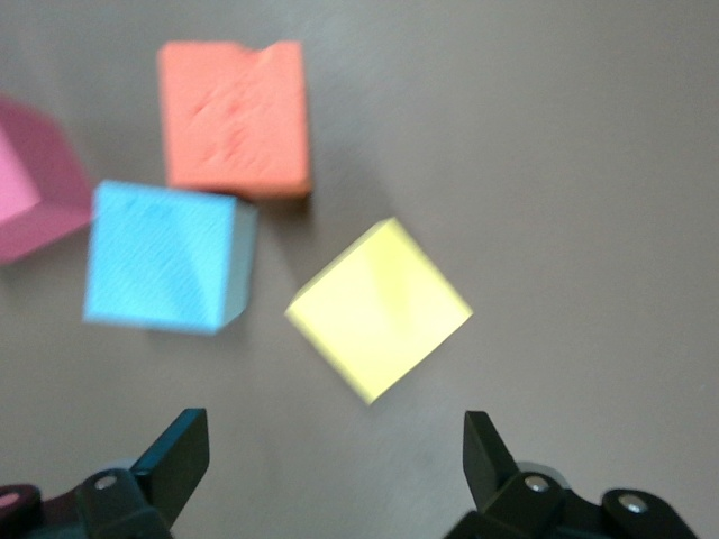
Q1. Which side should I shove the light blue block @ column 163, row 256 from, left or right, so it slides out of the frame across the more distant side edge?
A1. left

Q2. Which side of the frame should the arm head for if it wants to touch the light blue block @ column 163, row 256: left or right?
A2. left

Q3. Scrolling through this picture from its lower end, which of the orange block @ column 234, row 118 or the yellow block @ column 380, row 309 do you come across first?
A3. the yellow block

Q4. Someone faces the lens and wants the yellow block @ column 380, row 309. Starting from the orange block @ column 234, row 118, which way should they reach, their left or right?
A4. left

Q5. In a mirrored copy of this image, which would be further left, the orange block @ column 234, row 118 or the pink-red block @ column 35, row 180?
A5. the orange block

